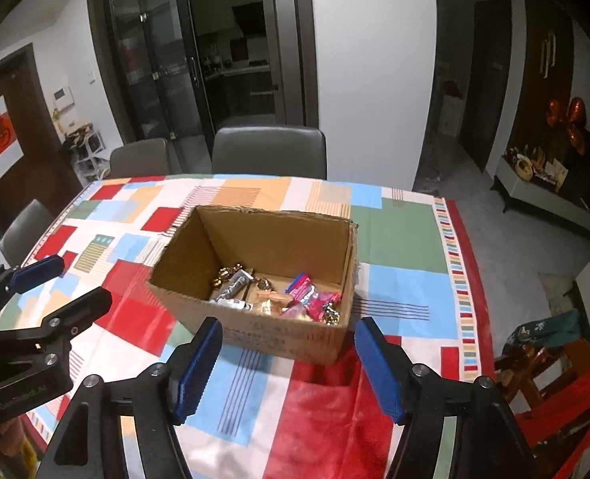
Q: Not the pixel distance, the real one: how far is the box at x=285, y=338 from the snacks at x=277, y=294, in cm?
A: 11.9
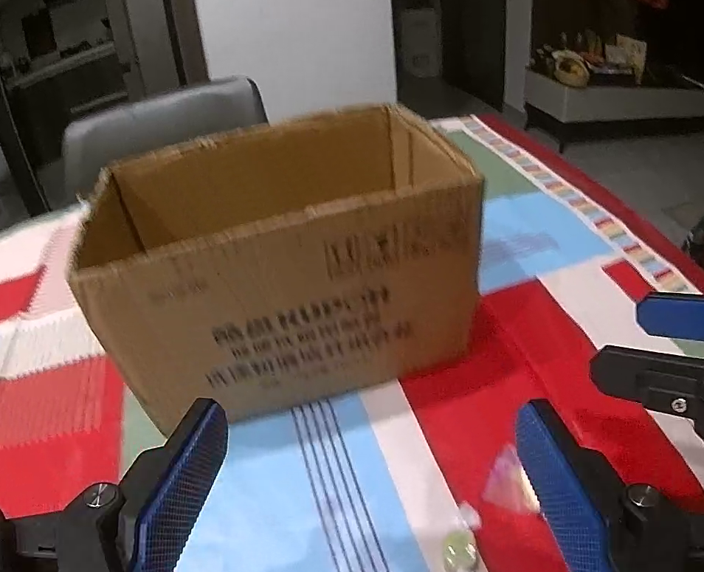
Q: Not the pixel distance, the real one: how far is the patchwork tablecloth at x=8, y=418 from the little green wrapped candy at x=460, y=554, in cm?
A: 38.9
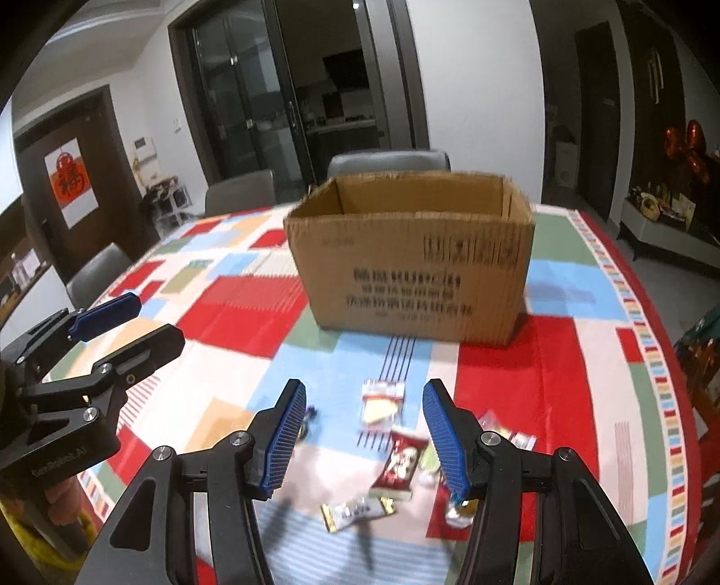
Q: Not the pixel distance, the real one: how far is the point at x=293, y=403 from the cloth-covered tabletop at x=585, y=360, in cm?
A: 31.7
